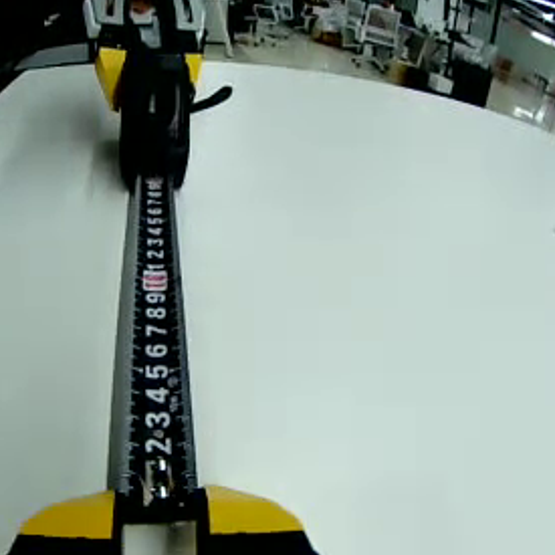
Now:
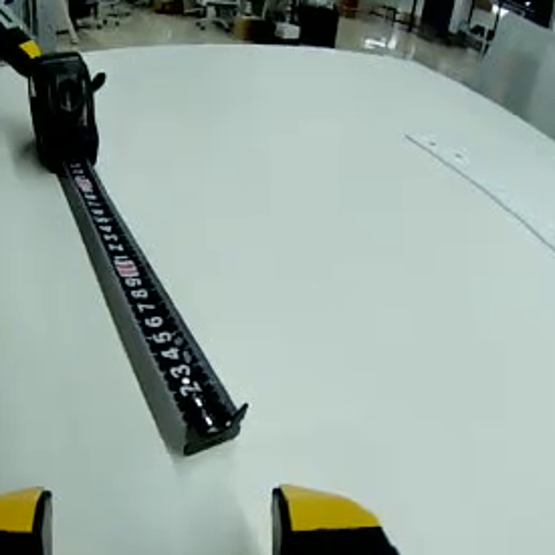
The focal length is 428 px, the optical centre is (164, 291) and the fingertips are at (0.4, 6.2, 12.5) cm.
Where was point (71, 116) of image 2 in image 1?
[156, 120]
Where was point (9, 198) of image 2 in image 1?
[73, 206]
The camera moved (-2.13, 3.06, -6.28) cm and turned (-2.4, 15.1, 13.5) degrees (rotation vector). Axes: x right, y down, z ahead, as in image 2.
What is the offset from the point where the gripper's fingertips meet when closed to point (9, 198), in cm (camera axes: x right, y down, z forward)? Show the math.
Match in image 1: (73, 206)
Lens distortion: too large to triangulate
Depth ≈ 29.3 cm
Right of the camera ≈ -11.4 cm
Down from the camera ≈ -6.8 cm
From the fingertips = (right, down, depth) - fingertips = (-11.4, -6.8, 29.3) - (0.4, 6.2, 12.5) = (-11.8, -13.0, 16.8) cm
Is that point where the fingertips would close? no
